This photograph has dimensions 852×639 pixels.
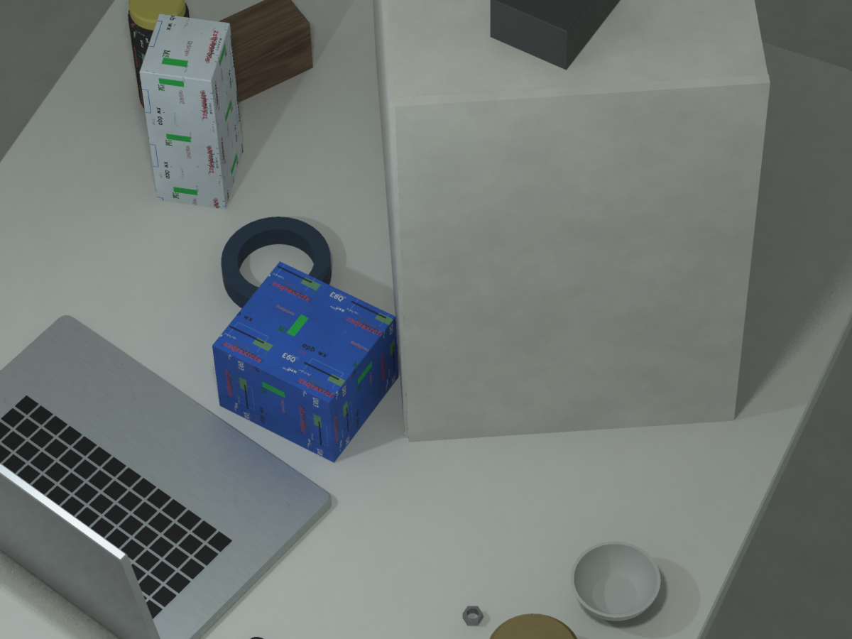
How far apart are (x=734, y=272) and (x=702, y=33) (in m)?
0.261

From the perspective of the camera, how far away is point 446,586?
9.111 ft

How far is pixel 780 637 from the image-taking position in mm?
3698

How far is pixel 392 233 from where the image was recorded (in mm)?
2784

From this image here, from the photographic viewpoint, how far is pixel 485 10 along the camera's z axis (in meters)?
2.554

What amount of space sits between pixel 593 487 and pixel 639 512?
0.166 feet

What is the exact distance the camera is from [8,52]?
4.302 m

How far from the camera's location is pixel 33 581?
2788mm

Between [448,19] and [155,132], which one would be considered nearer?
[448,19]

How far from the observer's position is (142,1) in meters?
3.023

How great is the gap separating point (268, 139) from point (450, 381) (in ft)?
1.408

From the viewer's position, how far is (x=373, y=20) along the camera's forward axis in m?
3.202

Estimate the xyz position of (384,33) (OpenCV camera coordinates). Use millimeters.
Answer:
(-35, -240, 2552)

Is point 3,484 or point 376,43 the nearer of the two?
point 3,484

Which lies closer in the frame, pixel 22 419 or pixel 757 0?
pixel 22 419

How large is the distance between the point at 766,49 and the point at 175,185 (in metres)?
0.638

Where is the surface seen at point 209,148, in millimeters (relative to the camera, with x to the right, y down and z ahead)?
(-213, -168, 2977)
